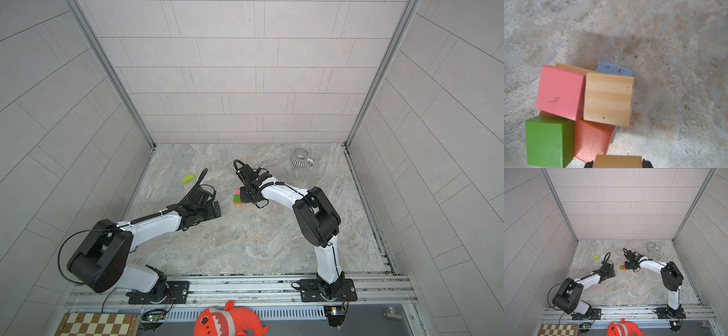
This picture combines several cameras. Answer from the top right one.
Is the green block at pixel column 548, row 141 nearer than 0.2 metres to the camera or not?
yep

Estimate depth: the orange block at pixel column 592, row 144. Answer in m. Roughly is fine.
~0.11 metres

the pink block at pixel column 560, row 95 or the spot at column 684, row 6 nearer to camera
the pink block at pixel column 560, row 95

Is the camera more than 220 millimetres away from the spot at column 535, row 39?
nope

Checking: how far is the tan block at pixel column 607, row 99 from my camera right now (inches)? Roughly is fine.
~4 inches

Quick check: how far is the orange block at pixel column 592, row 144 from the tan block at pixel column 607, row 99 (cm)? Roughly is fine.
~4 centimetres

